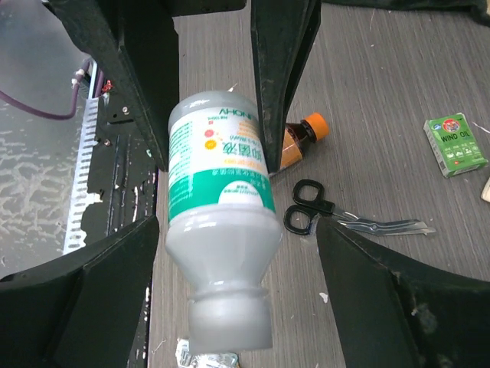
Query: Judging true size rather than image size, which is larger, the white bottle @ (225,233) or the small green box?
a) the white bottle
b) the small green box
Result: a)
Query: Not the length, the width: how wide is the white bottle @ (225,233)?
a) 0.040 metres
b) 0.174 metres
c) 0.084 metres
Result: a)
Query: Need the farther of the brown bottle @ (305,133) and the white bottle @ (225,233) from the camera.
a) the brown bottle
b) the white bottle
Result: a)
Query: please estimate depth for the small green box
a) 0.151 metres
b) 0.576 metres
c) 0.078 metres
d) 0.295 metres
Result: d)
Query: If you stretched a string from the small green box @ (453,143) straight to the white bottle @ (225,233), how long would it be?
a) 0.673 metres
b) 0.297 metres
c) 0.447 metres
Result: b)
